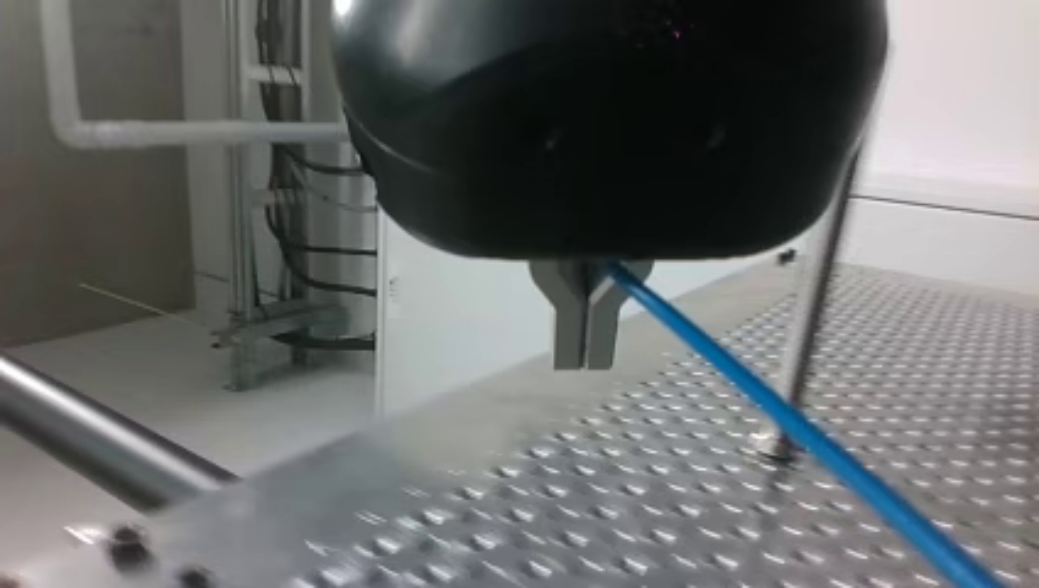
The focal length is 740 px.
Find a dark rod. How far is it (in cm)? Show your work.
Location: (145, 471)
Edge pixels: (87, 476), (119, 416)
Apparent size = √((119 - 87)² + (476 - 416)²) = 68 px
Actual size ≈ 2.8 cm
Distance from the camera = focal length · actual size / apparent size = 740 · 2.8 / 68 = 30.5 cm
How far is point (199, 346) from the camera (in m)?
2.234
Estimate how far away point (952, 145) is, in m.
1.248
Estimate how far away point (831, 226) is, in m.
0.269
